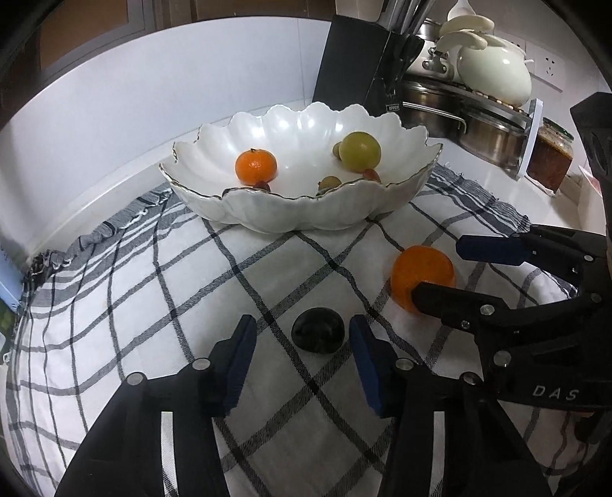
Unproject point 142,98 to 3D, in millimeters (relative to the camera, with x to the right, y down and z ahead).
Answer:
(-225, -227, 211)

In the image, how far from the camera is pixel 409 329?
13.5 cm

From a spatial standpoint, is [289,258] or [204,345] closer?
[204,345]

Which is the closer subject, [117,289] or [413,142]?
[117,289]

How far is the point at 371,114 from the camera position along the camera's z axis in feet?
0.959

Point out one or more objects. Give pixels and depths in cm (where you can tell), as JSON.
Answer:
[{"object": "checked cloth", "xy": [153, 306], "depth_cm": 15.9}, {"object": "black knife block", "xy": [363, 69], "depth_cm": 24.7}, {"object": "green fruit", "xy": [360, 151], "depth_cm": 23.3}, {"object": "jar", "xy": [551, 153]}, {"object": "dark plum", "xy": [318, 335], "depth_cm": 12.0}, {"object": "white scalloped bowl", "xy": [306, 214], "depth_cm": 14.6}]

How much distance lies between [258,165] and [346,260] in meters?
0.140

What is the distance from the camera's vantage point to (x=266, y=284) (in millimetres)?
168

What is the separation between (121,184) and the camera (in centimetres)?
25.2

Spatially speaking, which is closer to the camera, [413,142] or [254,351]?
[254,351]

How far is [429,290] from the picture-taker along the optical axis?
0.359 feet

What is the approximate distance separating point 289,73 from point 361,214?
0.368 metres

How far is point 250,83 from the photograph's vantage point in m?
0.309

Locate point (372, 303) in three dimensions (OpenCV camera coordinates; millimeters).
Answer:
(46, 29, 151)

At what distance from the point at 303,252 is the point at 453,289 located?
0.385 ft

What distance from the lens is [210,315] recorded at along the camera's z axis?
0.500 ft

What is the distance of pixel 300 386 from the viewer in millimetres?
117

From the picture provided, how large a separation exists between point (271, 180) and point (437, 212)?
0.609ft
